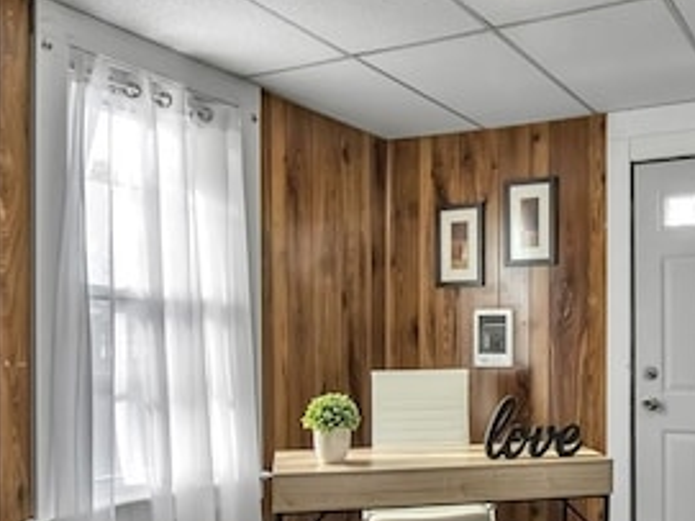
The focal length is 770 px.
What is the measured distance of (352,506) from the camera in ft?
9.14

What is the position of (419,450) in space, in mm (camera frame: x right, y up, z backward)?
(311, -813, -3192)

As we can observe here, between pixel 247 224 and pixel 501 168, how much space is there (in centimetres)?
148

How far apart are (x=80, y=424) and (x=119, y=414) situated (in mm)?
208

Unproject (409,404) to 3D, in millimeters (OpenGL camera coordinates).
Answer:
(289, -660, -3449)

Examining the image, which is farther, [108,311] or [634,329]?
[634,329]

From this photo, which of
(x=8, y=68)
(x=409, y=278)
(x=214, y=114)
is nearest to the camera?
(x=8, y=68)

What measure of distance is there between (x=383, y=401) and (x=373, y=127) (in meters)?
1.72

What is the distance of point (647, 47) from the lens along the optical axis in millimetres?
3085

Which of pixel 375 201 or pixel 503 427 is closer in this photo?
pixel 503 427

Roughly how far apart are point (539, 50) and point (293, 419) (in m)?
2.13

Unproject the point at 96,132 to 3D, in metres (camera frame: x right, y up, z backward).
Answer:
(-0.89, 0.45, -3.15)

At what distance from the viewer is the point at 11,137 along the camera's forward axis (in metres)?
2.96

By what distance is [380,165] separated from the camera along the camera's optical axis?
186 inches

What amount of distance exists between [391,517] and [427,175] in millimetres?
2113

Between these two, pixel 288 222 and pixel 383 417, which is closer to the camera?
pixel 383 417

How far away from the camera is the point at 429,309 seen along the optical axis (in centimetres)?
447

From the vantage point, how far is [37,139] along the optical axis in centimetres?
300

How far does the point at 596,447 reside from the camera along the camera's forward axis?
150 inches

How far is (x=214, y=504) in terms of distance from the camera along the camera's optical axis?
3.22 meters

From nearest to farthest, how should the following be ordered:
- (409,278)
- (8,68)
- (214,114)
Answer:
(8,68) < (214,114) < (409,278)

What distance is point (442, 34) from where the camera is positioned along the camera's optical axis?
3120mm

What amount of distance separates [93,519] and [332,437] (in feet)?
2.89
